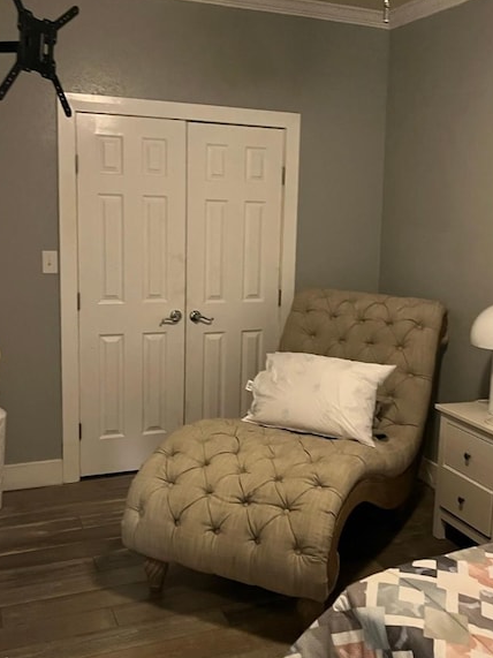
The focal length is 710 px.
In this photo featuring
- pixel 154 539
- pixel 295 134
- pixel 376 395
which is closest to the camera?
pixel 154 539

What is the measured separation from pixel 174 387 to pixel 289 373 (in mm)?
916

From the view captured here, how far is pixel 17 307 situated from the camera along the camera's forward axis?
356cm

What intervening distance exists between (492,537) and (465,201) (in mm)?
1596

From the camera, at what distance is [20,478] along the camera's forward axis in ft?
12.1

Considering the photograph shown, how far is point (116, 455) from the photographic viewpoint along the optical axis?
3.86 m

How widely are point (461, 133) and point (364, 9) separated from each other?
0.95 meters

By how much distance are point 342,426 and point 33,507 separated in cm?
155

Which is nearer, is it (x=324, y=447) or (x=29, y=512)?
(x=324, y=447)

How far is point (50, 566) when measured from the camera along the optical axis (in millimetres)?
2943

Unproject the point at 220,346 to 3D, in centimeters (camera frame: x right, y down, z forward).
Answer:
(-14, 9, 398)

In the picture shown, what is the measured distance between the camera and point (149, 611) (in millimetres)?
2626

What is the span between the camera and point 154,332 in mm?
3820

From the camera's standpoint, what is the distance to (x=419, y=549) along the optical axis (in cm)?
309

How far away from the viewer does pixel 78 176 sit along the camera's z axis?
3546 mm

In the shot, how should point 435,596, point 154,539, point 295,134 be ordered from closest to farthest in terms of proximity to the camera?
point 435,596 < point 154,539 < point 295,134

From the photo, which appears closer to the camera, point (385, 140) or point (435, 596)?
point (435, 596)

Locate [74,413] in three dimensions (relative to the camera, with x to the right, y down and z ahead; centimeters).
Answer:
(-88, 43, 373)

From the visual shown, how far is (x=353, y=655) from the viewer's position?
1696mm

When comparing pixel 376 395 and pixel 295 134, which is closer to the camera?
pixel 376 395

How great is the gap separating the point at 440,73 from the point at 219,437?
219 centimetres

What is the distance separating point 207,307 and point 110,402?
722 mm

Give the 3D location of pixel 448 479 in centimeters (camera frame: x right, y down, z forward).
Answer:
(88, 66, 308)
